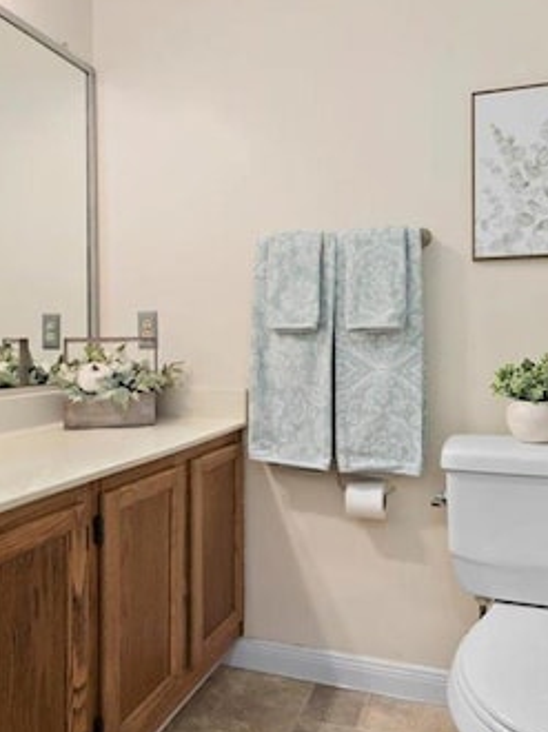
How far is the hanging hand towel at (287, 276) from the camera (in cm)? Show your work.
Edge pixels: (291, 232), (289, 334)
Actual size ≈ 30.6 cm
Apparent size = √((291 − 289)² + (334 − 232)²) = 102 px
Focal length ≈ 570 px
Distance = focal length × actual size / apparent size = 570 × 30.6 / 102 = 171.0 cm
